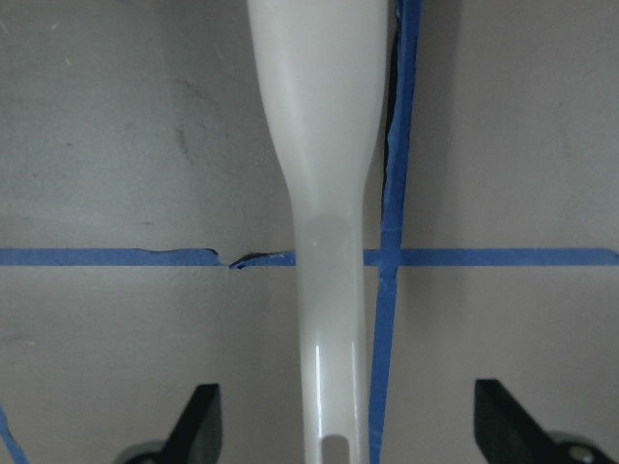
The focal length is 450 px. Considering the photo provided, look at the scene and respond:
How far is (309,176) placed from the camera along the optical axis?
145 mm

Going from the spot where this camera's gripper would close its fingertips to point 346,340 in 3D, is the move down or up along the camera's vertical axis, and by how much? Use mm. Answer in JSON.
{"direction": "up", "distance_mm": 21}

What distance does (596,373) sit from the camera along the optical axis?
251 mm

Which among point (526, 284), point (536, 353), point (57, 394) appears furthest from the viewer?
point (57, 394)

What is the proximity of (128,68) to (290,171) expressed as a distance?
0.287 feet

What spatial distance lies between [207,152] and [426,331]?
14.4 cm

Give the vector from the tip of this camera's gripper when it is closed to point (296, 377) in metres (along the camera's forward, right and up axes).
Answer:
(0.098, -0.020, -0.025)

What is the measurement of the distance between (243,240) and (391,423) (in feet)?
0.499

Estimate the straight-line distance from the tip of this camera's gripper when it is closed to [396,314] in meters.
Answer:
0.081

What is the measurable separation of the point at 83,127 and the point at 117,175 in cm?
2.4

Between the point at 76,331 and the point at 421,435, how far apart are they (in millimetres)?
213

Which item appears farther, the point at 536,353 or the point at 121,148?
the point at 536,353

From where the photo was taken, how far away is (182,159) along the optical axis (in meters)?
0.197

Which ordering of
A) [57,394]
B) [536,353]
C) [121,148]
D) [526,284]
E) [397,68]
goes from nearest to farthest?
[397,68] < [121,148] < [526,284] < [536,353] < [57,394]

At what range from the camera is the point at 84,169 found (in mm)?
201

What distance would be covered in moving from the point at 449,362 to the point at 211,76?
0.191m

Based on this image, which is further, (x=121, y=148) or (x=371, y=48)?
(x=121, y=148)

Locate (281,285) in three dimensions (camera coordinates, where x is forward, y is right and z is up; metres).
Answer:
(0.228, -0.015, -0.026)

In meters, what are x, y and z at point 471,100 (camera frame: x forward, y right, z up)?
(0.180, 0.065, 0.054)

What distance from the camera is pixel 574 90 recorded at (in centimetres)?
17.8

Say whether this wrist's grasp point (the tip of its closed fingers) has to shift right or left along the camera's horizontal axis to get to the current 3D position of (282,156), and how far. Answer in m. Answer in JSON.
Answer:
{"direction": "left", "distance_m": 0.021}

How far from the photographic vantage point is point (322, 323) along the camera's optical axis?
15.6 cm

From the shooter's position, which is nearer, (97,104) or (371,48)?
(371,48)

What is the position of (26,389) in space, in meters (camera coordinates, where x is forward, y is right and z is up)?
(0.269, -0.171, -0.094)

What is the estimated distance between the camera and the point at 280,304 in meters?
0.234

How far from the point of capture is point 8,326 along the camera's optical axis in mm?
246

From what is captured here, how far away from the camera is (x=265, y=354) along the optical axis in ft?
0.821
